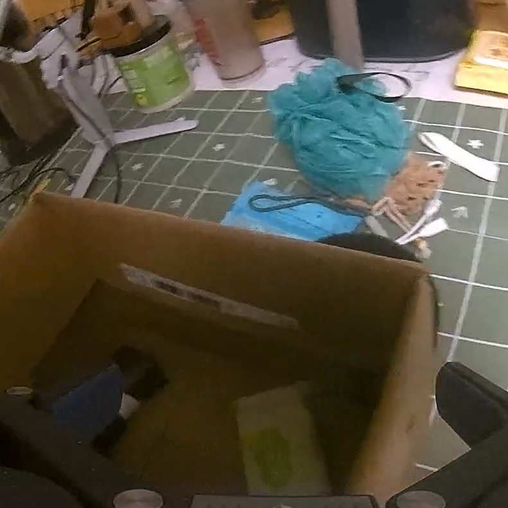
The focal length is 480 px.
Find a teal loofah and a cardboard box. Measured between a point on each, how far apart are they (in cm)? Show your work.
Teal loofah: pixel (346, 140), depth ≈ 38.3 cm
Cardboard box: pixel (236, 311), depth ≈ 26.6 cm
Offset across the image ≈ 14.6 cm
Depth offset = 38.3 − 26.6 = 11.7 cm
Distance = √(offset across the image² + depth offset²) = √(14.6² + 11.7²) = 18.7 cm
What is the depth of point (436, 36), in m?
0.543
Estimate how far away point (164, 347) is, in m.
0.381
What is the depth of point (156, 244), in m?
0.259
